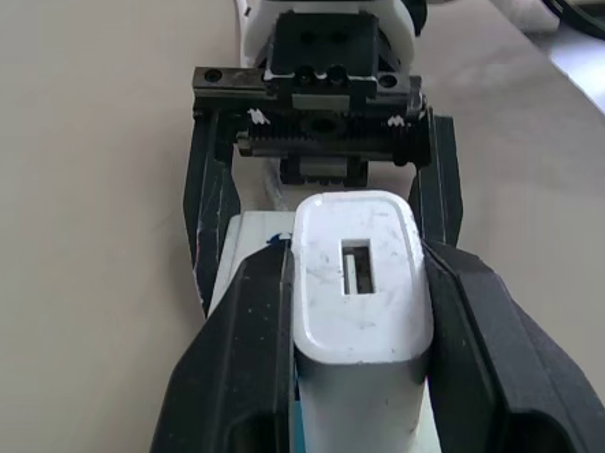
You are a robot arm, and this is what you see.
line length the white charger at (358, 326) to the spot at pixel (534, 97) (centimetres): 24.2
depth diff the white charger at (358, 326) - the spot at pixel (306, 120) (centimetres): -10.2
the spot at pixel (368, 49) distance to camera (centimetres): 16.7
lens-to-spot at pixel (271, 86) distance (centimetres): 16.8
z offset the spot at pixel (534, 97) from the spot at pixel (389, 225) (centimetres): 18.1
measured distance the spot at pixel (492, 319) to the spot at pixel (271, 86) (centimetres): 11.6
